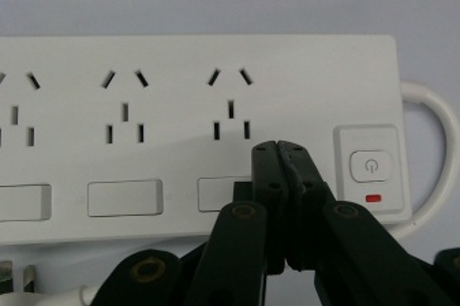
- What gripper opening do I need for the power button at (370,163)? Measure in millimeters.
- Roughly 13 millimeters.
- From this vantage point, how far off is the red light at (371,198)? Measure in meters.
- Somewhere near 0.124 meters.
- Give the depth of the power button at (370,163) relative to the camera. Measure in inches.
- Estimated at 5.0 inches.
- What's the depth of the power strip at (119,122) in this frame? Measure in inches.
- It's roughly 4.8 inches from the lens.
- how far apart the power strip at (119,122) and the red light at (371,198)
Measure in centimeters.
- They're about 11.0 centimeters apart.
